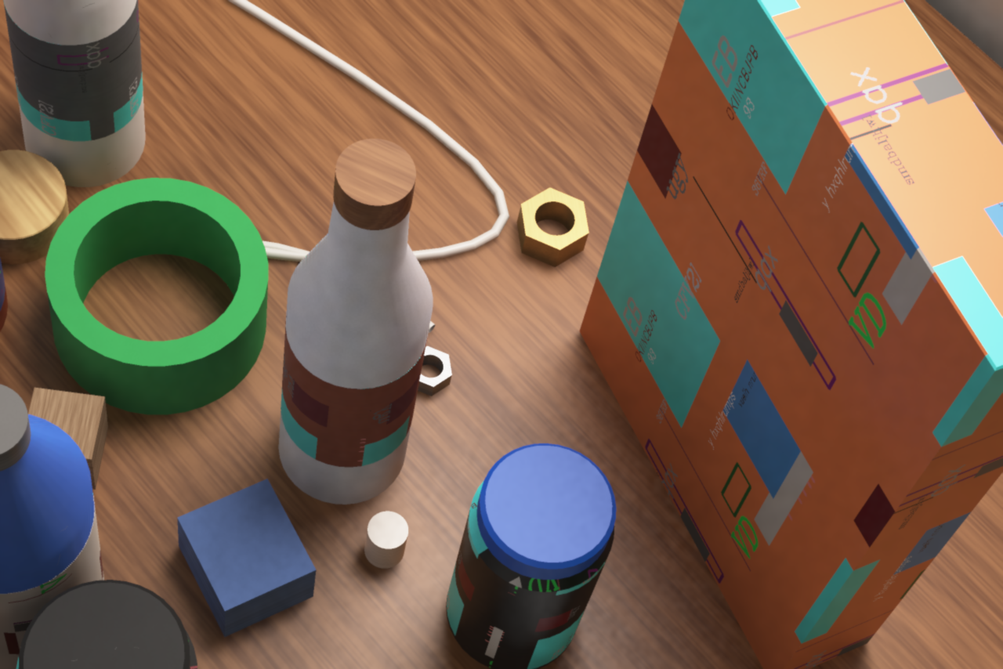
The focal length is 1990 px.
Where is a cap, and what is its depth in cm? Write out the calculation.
Pixel: (385, 539)
Edge pixels: (381, 567), (391, 511)
Span in pixels = sqrt((391 - 381)^2 + (567 - 511)^2) = 57 px
Actual span: about 2.7 cm
Distance = focal length * actual span / span in pixels = 1990 * 2.7 / 57 = 94.3 cm
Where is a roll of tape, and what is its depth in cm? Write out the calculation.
Pixel: (149, 231)
Edge pixels: (156, 178), (156, 414)
Span in pixels = 414 - 178 = 236 px
Actual span: about 11.2 cm
Distance = focal length * actual span / span in pixels = 1990 * 11.2 / 236 = 94.4 cm
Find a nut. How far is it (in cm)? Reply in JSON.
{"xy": [443, 367], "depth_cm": 95.3}
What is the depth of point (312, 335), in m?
0.802
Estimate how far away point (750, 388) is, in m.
0.822
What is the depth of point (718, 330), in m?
0.831
